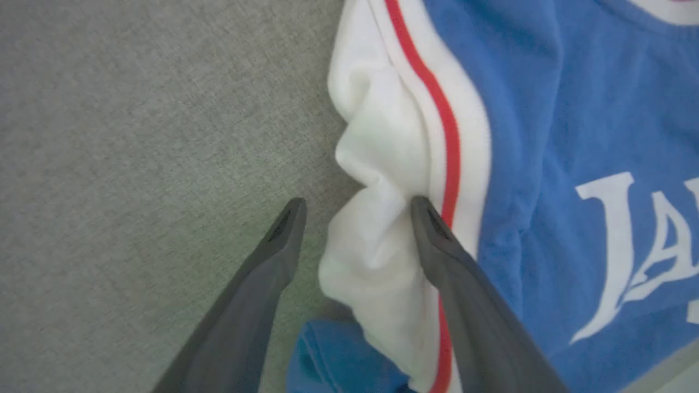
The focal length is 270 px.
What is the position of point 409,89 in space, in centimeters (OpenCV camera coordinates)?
(2.1, -3.4, 9.3)

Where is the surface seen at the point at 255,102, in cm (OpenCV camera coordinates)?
(-3.4, -3.0, 9.6)

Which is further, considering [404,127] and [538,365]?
[404,127]

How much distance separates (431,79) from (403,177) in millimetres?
35

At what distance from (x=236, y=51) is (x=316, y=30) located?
29 millimetres

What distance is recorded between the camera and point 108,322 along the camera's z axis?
0.354 feet

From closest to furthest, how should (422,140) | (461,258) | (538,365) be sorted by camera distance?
(538,365), (461,258), (422,140)

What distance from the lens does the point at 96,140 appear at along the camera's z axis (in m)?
0.094

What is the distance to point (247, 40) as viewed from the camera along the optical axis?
0.302 feet

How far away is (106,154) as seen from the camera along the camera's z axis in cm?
9.5

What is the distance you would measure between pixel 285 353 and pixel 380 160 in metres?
0.099

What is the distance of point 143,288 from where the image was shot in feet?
0.347

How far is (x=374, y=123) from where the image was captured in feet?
0.293

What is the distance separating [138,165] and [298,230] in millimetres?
65

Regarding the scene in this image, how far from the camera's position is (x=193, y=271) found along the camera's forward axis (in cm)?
10.6

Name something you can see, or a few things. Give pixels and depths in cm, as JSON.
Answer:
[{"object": "bunched white sleeve", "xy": [377, 163], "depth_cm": 9.4}]

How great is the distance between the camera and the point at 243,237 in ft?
0.342

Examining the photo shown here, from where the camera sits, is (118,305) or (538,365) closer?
(538,365)
